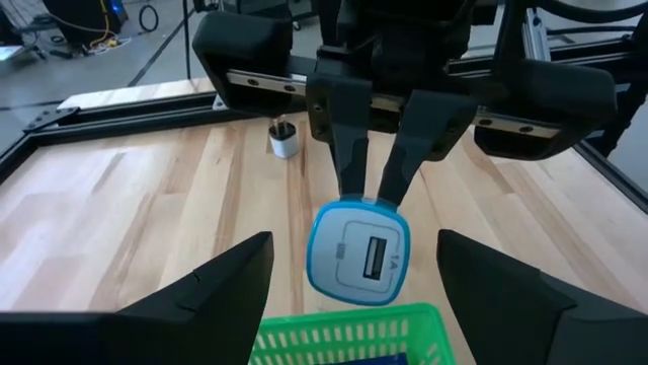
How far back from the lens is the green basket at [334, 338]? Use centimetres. 20.8 centimetres
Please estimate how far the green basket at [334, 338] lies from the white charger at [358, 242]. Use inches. 5.5 inches
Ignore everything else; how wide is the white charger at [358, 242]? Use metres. 0.028 metres
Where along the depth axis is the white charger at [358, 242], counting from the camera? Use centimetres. 9.3 centimetres
